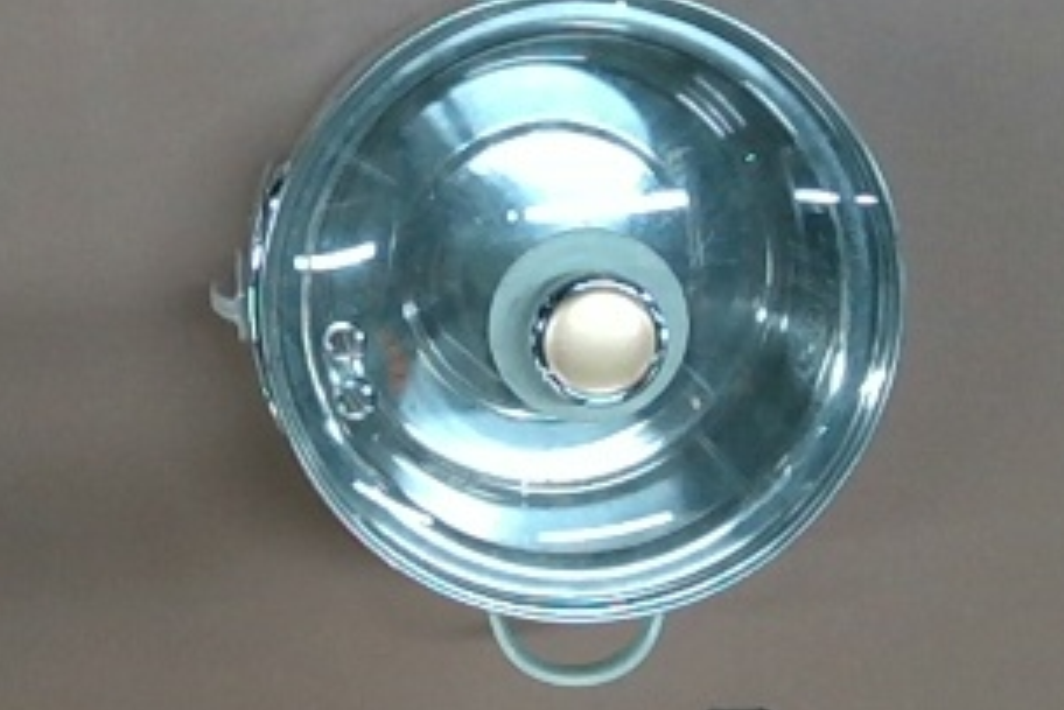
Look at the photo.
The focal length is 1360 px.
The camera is 63.1 cm above the table.
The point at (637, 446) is 6.3 cm above the table.
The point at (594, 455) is 6.3 cm above the table.
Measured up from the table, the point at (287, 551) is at 0.0 cm.
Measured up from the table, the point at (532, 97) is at 3.9 cm.
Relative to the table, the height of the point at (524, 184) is 3.3 cm.
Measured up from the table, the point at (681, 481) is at 8.2 cm.
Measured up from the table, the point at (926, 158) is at 0.0 cm.
